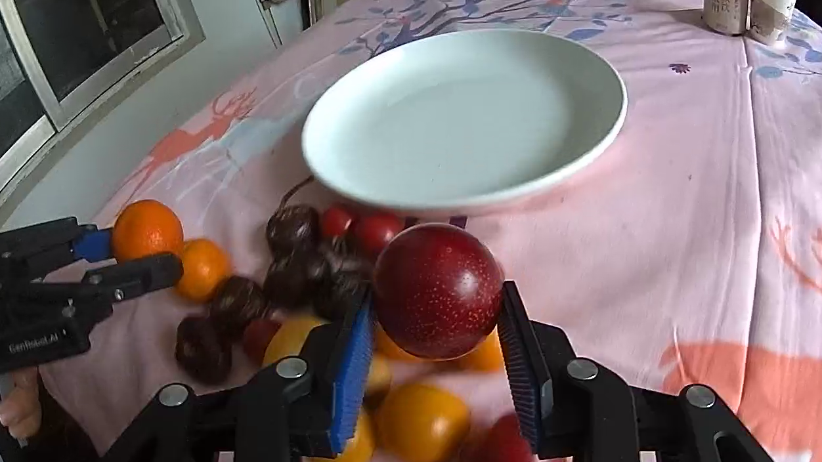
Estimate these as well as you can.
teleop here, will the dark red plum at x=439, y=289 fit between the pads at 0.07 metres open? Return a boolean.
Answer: true
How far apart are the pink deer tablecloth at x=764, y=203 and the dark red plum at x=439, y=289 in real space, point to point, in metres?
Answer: Somewhere around 0.246 metres.
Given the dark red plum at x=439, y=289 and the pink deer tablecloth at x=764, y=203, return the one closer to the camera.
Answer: The dark red plum, by the look of it.
